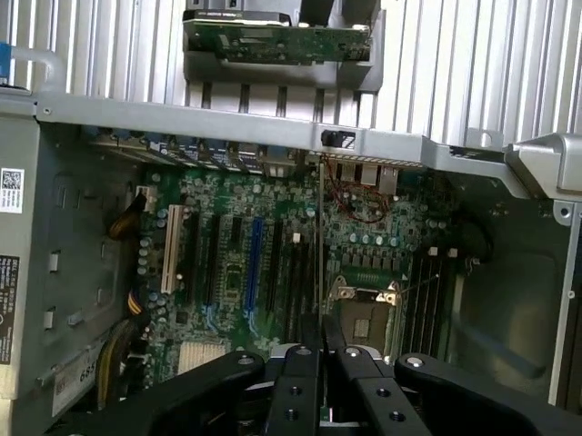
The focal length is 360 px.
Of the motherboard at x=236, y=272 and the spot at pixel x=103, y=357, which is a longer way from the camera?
My answer is the motherboard at x=236, y=272.

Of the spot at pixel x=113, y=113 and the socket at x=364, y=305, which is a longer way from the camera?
My answer is the socket at x=364, y=305.

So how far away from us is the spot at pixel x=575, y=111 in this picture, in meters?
Around 0.389 meters.

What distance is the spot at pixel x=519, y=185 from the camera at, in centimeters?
About 23.0 centimeters from the camera.

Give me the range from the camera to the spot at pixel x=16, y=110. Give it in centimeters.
Somewhere near 20.3 centimeters.

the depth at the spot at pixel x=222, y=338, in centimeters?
I'd say 36.4 centimeters.

